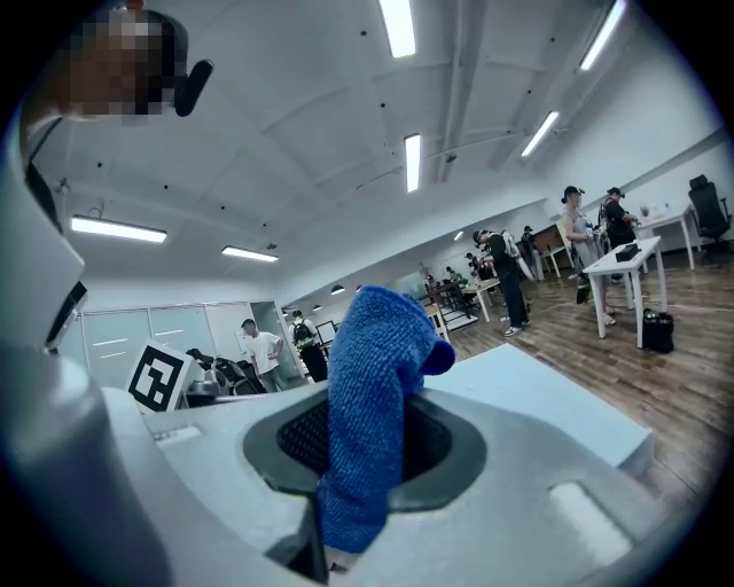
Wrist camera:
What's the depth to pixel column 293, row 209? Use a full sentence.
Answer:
The camera is separated from pixel column 293, row 209 by 126.7 in.
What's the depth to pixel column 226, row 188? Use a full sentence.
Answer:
The camera is separated from pixel column 226, row 188 by 79.1 in.
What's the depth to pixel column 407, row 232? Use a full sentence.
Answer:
The camera is separated from pixel column 407, row 232 by 151.4 in.
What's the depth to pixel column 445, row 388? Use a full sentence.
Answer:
The camera is separated from pixel column 445, row 388 by 26.5 in.
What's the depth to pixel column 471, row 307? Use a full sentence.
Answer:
The camera is separated from pixel column 471, row 307 by 183.2 in.
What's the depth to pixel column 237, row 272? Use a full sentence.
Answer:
The camera is separated from pixel column 237, row 272 by 140.3 in.
